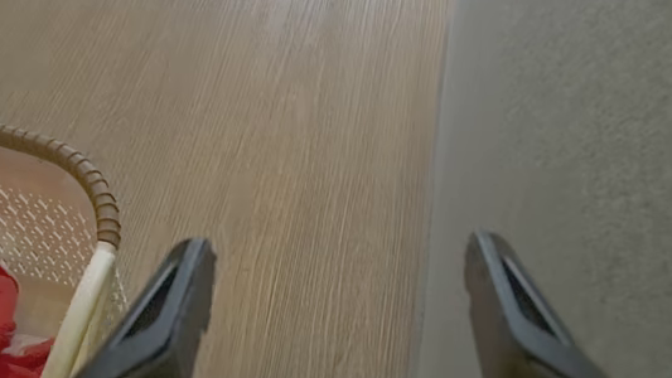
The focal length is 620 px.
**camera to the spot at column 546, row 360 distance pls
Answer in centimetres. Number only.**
8.1

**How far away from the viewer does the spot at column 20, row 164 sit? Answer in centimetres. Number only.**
31.6

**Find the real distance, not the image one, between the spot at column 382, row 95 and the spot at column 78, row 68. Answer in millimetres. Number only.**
267

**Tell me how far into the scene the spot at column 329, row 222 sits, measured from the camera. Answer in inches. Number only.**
18.9

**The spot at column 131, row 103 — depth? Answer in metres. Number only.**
0.526

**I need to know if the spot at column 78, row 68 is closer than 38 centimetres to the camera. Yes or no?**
no

